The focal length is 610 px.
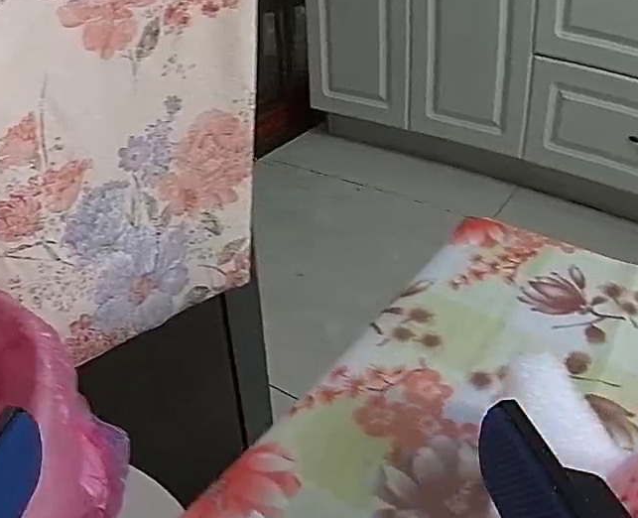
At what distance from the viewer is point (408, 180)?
183.2 centimetres

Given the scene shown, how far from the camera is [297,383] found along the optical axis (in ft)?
3.872

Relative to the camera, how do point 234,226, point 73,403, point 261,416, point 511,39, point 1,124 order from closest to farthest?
point 73,403 → point 1,124 → point 234,226 → point 261,416 → point 511,39

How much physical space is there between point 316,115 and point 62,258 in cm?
178.4

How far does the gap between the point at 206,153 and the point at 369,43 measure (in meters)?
1.326

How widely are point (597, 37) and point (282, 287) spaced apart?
3.394 ft

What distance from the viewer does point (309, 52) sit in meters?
1.954

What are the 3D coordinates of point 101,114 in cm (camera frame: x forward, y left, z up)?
(51.8, 19.5, 13.1)

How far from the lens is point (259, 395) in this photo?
93.6 cm

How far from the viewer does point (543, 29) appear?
58.05 inches

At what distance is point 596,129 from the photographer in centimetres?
152.3

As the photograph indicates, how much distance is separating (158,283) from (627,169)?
1373 millimetres

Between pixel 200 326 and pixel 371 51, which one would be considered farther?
pixel 371 51

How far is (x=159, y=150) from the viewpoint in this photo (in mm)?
589

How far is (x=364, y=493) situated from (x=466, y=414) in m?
0.078

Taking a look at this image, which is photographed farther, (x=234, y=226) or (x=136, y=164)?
(x=234, y=226)

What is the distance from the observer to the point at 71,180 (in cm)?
50.8

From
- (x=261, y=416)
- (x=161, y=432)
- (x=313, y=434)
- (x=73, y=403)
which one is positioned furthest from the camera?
(x=261, y=416)

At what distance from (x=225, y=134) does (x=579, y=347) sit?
0.440 meters

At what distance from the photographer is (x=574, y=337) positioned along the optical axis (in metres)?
0.372

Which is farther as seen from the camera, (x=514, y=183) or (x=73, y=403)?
(x=514, y=183)

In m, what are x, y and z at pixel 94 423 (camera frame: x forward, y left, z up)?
(0.330, 0.129, -0.096)

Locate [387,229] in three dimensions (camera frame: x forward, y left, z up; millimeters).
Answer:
(1622, -183, 77)
